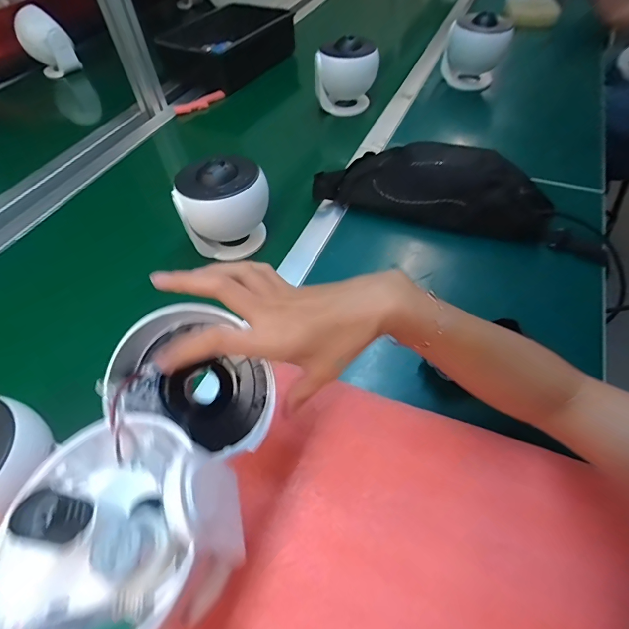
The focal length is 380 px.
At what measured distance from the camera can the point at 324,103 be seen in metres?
0.772

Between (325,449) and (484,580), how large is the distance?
154 mm

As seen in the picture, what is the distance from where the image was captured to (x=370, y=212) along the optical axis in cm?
57.9

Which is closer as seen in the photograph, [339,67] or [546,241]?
[546,241]

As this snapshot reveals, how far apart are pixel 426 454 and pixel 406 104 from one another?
741mm

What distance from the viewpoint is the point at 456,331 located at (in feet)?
0.854

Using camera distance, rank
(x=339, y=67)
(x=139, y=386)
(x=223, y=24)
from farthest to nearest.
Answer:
(x=223, y=24), (x=339, y=67), (x=139, y=386)

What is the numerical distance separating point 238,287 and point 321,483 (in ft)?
0.629

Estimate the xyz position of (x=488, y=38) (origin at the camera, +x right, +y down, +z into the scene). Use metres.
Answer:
(0.356, -0.563, 0.767)

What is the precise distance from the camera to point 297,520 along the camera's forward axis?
0.313m

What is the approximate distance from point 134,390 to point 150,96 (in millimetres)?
757

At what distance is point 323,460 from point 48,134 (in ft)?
3.922

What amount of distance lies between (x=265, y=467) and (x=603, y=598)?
26.5 centimetres

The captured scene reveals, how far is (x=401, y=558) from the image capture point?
297 millimetres

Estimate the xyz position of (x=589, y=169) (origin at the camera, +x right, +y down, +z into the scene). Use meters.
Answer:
(0.601, -0.316, 0.820)

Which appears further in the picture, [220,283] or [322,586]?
[322,586]

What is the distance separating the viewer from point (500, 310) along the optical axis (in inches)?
20.85

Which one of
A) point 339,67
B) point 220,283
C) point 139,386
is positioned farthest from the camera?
point 339,67

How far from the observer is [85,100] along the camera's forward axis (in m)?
1.011

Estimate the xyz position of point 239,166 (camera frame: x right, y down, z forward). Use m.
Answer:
(-0.094, -0.187, 0.475)

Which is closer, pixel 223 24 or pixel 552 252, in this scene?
pixel 552 252

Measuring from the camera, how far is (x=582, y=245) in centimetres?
48.3

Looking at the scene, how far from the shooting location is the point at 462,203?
51.1 cm
